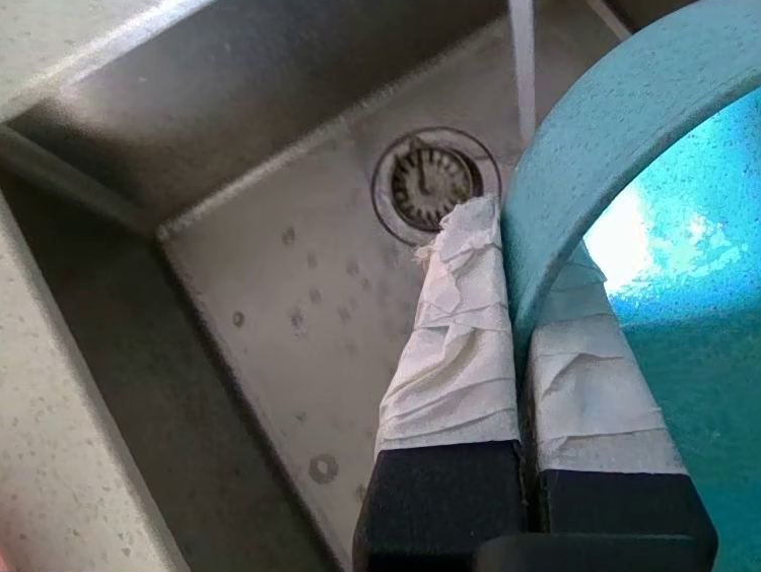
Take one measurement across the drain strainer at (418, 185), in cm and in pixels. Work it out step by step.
Actual span: about 11.2 cm
Opposite edges: (376, 212), (483, 145)
Span in pixels = sqrt((483 - 376)^2 + (212 - 145)^2) = 126 px
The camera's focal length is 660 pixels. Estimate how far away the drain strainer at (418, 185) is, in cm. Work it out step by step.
Depth = focal length * actual span / span in pixels = 660 * 11.2 / 126 = 58.7 cm
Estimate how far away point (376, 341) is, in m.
0.546
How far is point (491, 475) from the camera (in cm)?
7.5
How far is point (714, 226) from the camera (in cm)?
16.0
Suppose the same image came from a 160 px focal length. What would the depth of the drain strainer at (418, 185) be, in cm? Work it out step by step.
Depth = focal length * actual span / span in pixels = 160 * 11.2 / 126 = 14.2 cm
